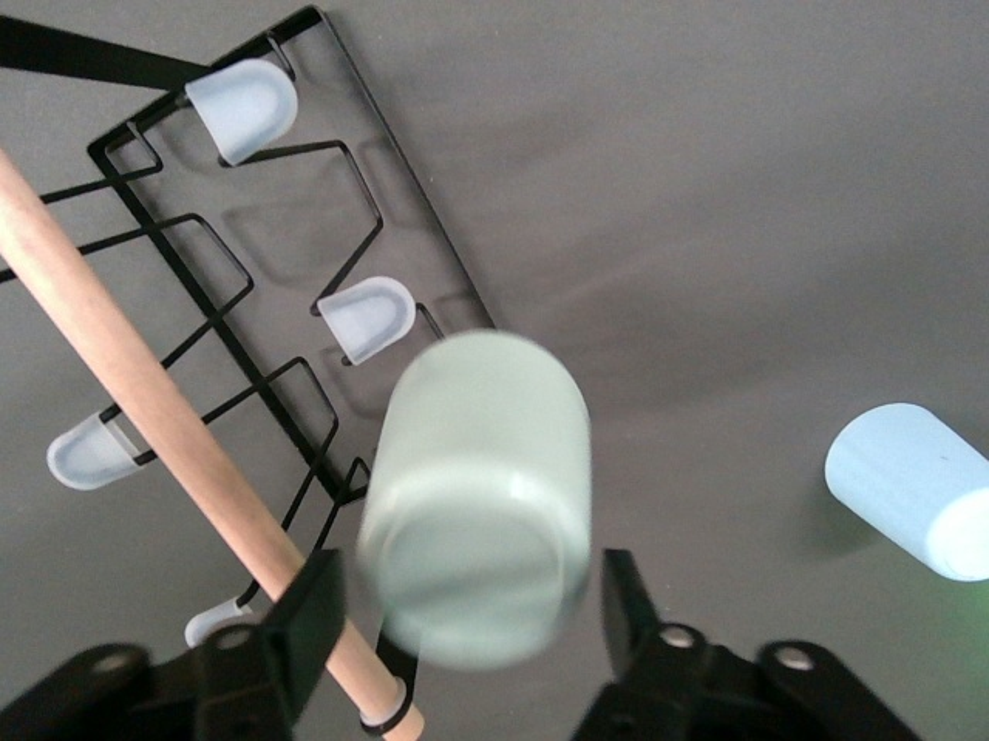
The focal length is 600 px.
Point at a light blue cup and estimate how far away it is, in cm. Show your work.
Pixel: (910, 487)
Endpoints: (888, 539), (963, 439)
Size in pixels = sqrt((963 - 888)^2 + (539 - 439)^2) = 125 px
Actual size ≈ 6.8 cm
Distance = focal length * actual size / size in pixels = 600 * 6.8 / 125 = 32.6 cm
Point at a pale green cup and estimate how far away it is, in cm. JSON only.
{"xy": [481, 517], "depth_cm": 13.0}
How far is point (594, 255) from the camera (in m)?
0.320
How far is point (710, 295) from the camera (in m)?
0.331
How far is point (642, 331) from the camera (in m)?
0.336
